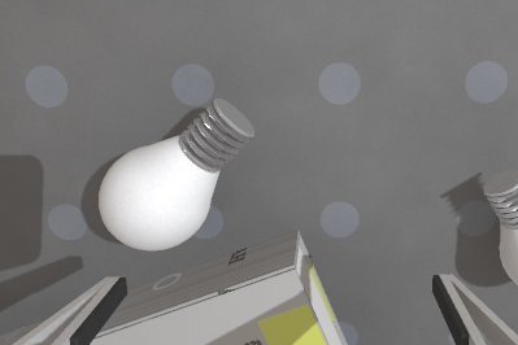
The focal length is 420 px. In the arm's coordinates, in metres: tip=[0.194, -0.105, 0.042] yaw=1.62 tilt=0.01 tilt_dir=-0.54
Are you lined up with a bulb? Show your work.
Bulb: at (172, 180)
Spot straight below the gripper: (293, 203)
Error right in the picture ≈ -0.033 m
Error up in the picture ≈ 0.020 m
Picture right, in the arm's axes = (cos(yaw), sin(yaw)) = (cos(1.62), sin(1.62)) = (-0.049, 0.999)
Picture up, in the arm's axes = (-sin(yaw), cos(yaw)) = (-0.999, -0.049)
Move = error right * picture right + error up * picture up = -0.033 * (-0.049, 0.999) + 0.020 * (-0.999, -0.049) = (-0.018, -0.034) m
New position = tip + move = (0.194, -0.105) + (-0.018, -0.034) = (0.176, -0.139) m
Length of the move = sqrt((-0.018)^2 + (-0.034)^2) = 0.038 m
Lined up (within 0.02 m)? 0.038 >= 0.02, so no
